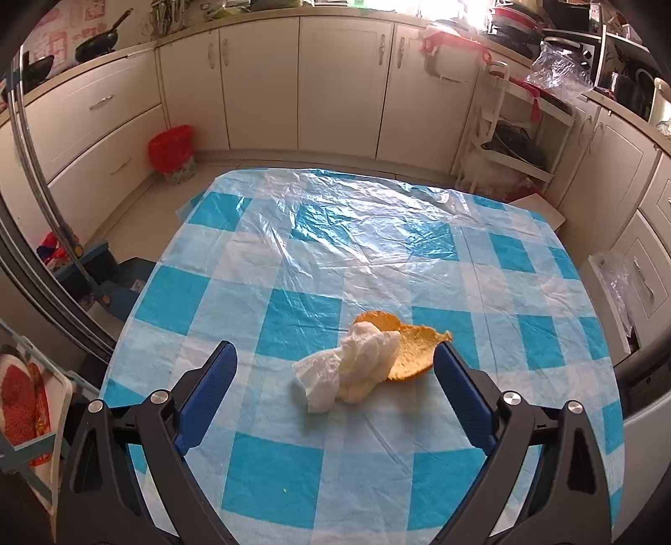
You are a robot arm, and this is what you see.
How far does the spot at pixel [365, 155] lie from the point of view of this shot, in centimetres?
109 cm
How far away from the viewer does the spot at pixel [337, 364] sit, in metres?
0.14 m
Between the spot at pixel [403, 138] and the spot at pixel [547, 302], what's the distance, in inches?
40 in
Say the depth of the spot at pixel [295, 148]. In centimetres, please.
111 cm
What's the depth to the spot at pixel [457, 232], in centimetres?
26 cm
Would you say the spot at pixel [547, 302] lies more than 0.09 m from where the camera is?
yes
